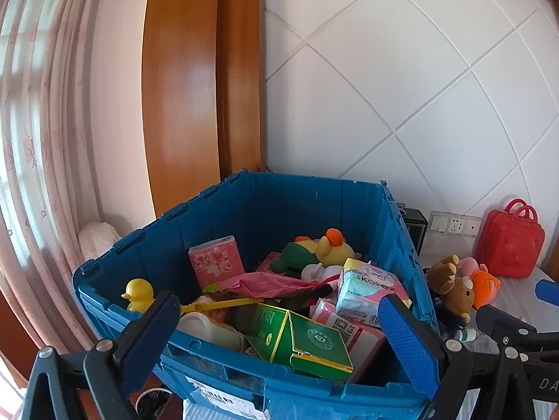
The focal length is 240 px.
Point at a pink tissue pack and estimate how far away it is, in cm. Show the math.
Position in the image: (217, 259)
Endpoints: (193, 271), (239, 254)
Apparent size = sqrt((239 - 193)^2 + (271 - 254)^2) = 49 px
Real size ≈ 8.6 cm
Depth = focal length * real size / apparent size = 240 * 8.6 / 49 = 42.1 cm
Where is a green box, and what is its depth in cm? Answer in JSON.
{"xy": [304, 340], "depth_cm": 15.4}
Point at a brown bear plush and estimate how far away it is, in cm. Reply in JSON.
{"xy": [448, 285], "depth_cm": 47.6}
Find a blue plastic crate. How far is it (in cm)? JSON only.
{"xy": [277, 399], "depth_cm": 14.4}
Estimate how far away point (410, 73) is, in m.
0.574
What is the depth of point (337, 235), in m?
0.514
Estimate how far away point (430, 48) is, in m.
0.510
